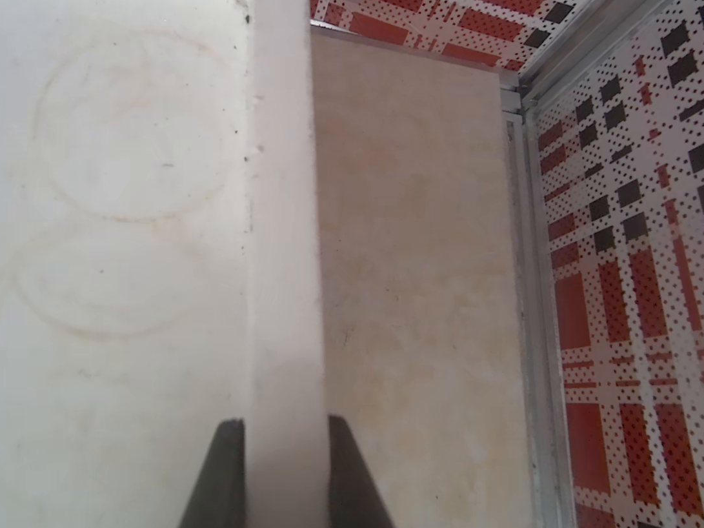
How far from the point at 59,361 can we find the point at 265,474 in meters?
0.06

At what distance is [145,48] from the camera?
4.91 inches

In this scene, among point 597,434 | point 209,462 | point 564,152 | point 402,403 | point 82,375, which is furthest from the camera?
point 564,152

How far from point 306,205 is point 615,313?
17.58 inches

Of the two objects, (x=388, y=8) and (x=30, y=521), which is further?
(x=388, y=8)

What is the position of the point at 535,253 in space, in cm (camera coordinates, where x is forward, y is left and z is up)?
(52.4, -19.5, 1.4)

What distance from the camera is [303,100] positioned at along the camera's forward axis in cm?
10.2

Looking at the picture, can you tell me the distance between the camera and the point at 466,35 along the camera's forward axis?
51.9 cm

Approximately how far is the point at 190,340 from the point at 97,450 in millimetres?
32

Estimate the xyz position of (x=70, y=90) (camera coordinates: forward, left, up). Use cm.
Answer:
(11.7, 8.8, 5.0)

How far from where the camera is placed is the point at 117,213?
0.367ft

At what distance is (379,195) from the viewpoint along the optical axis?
448 mm

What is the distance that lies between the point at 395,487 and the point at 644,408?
21.9cm

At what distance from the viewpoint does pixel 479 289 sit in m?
0.45

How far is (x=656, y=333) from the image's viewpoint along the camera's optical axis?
0.42 meters

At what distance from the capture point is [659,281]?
42.5 cm

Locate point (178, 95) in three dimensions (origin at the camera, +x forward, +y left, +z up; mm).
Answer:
(123, 54, 49)

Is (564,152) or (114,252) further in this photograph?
(564,152)

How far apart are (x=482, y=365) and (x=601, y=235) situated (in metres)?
0.18

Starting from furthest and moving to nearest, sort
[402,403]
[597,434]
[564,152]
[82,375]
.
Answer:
1. [564,152]
2. [597,434]
3. [402,403]
4. [82,375]

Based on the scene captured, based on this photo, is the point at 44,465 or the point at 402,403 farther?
the point at 402,403

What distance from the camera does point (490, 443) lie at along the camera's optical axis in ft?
1.37

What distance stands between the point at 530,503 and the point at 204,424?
1.279 feet
